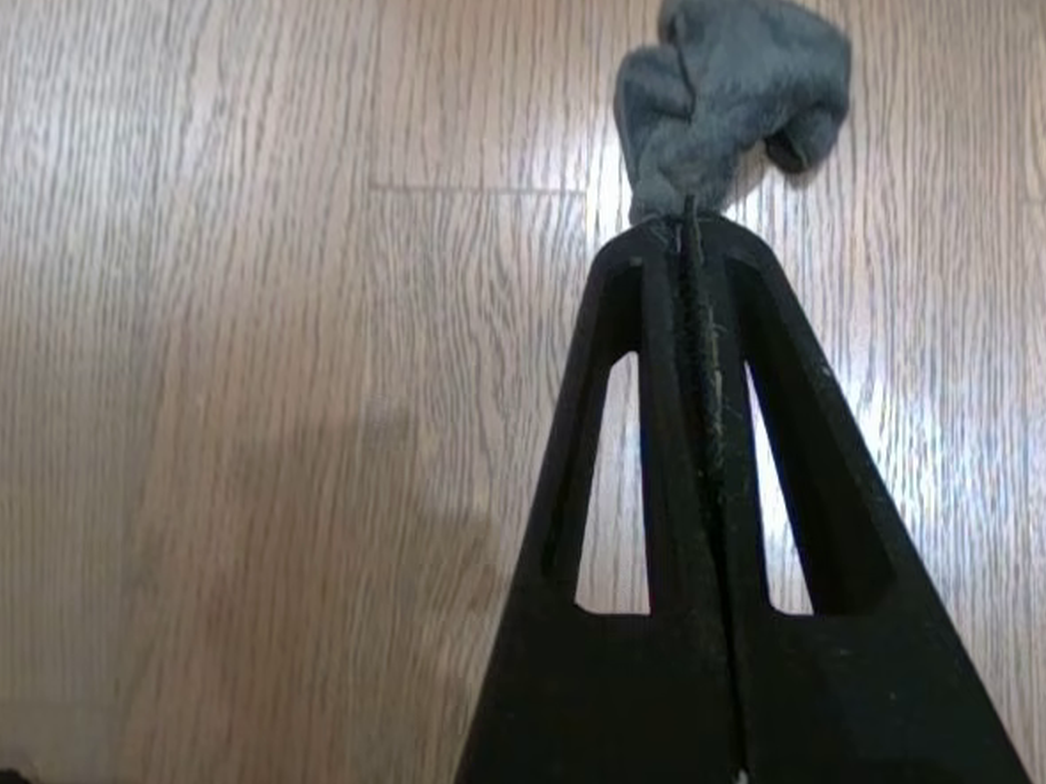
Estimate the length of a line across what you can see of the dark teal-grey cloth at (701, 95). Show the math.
Actual span ≈ 13.1 cm
Edge pixels: (615, 109), (848, 73)
Span in the image = sqrt((848 - 615)^2 + (109 - 73)^2) = 236 px
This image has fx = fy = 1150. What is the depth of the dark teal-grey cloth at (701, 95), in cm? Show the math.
Depth = focal length * actual span / span in the image = 1150 * 13.1 / 236 = 63.8 cm
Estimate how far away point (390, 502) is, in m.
0.63
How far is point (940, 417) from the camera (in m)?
0.64
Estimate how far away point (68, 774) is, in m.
0.61
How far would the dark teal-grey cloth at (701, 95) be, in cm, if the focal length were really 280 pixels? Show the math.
Depth = focal length * actual span / span in the image = 280 * 13.1 / 236 = 15.5 cm
